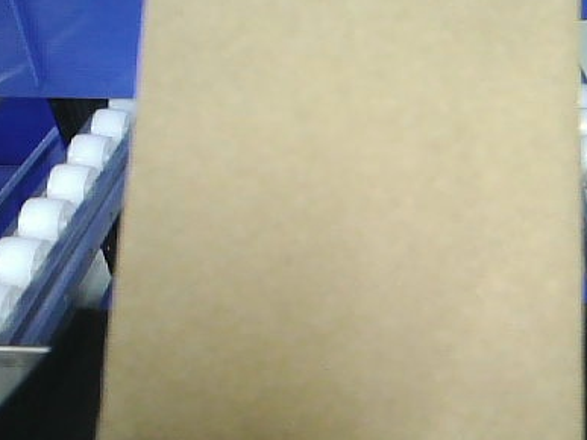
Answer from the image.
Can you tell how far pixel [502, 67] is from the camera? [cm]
Roughly 8.1 cm from the viewpoint.
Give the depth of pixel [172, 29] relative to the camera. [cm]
I'd say 8.6 cm.
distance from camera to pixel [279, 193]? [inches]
That's 3.3 in.
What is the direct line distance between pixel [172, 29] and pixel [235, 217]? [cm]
About 2.3 cm.
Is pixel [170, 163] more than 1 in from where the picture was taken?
Yes
